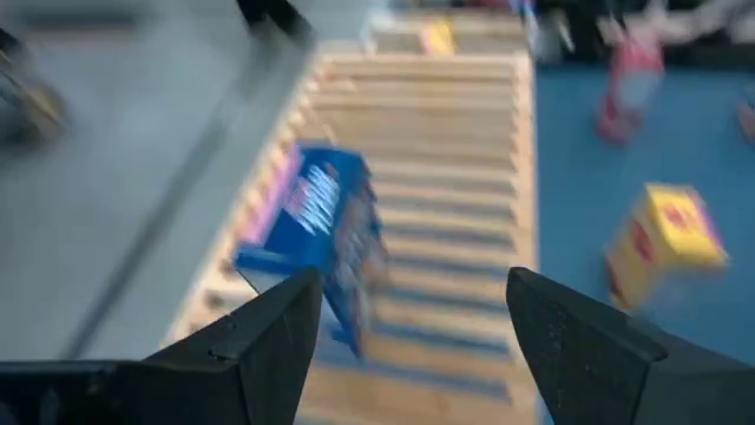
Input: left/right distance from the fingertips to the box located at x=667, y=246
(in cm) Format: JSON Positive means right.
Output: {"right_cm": 23.3}
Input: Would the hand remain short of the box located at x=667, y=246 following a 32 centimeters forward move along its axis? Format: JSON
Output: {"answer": false}
